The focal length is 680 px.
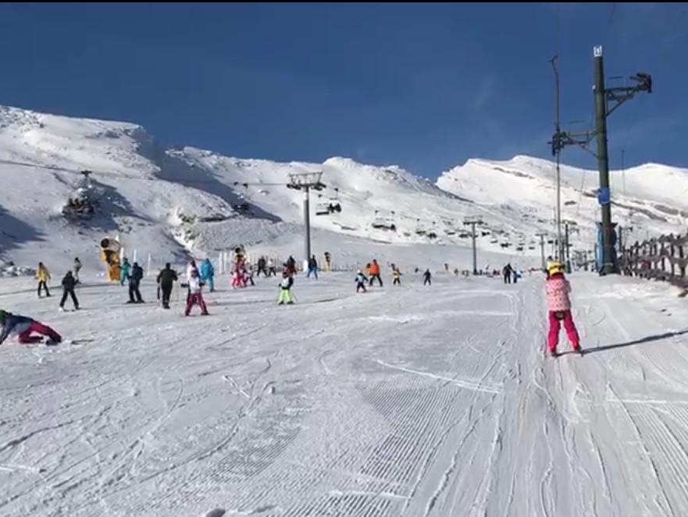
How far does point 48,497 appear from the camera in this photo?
422cm

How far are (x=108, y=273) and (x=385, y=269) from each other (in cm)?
3382

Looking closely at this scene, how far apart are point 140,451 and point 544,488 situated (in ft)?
9.81

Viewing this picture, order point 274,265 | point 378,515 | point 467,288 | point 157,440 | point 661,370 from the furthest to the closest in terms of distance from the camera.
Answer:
point 274,265 → point 467,288 → point 661,370 → point 157,440 → point 378,515

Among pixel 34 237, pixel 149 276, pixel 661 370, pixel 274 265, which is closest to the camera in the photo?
pixel 661 370

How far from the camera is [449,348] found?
1062 centimetres

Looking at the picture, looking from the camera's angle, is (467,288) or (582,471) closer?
(582,471)

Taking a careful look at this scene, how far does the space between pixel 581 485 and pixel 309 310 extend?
14326mm

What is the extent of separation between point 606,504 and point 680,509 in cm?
40

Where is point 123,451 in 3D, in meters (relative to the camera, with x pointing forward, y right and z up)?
(5.23, -1.71, -1.50)

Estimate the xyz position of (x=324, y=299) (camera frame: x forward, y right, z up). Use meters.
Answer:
(23.10, -0.67, -1.40)

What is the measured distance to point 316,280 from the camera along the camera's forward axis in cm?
3638

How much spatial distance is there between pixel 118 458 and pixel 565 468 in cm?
322

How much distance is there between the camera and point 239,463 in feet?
16.3

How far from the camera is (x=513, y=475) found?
15.3 ft

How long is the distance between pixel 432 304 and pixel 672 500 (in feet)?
50.2

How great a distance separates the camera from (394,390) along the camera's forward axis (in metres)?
7.51

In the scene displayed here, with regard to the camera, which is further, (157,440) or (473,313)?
(473,313)

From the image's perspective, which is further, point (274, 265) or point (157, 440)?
point (274, 265)

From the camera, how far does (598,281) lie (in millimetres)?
26912

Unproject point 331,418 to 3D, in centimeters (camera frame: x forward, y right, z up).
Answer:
(627, -12, -147)

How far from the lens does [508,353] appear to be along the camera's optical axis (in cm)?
997

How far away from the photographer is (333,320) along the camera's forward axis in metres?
15.7
